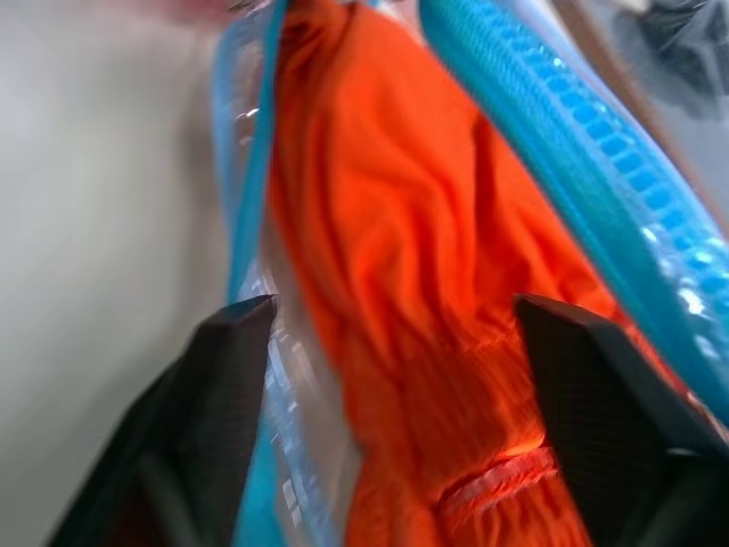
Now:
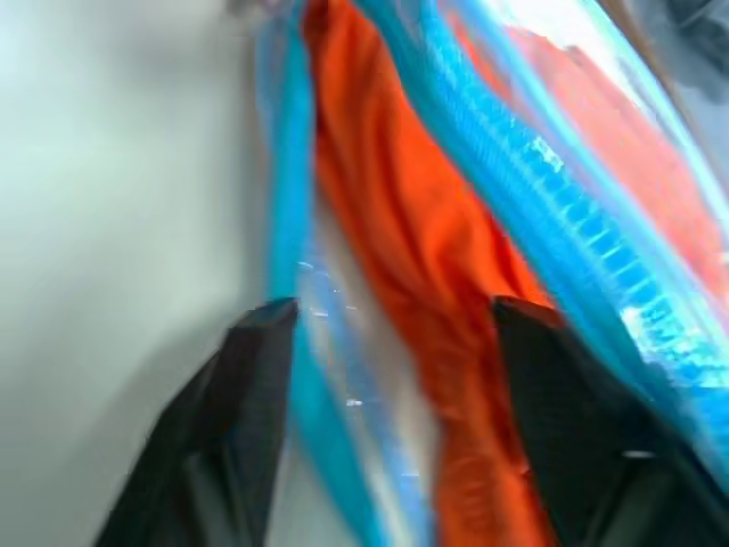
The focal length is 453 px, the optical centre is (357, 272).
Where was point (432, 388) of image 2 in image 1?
moved
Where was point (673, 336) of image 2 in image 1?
moved
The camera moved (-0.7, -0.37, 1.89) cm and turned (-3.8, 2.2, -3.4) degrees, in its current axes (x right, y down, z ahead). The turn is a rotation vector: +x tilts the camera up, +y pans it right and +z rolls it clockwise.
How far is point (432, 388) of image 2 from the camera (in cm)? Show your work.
Same point in image 1: it moved, so can't triangulate
Depth ≈ 12.5 cm
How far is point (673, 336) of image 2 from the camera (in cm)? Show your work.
Same point in image 1: it moved, so can't triangulate
Depth ≈ 7.3 cm
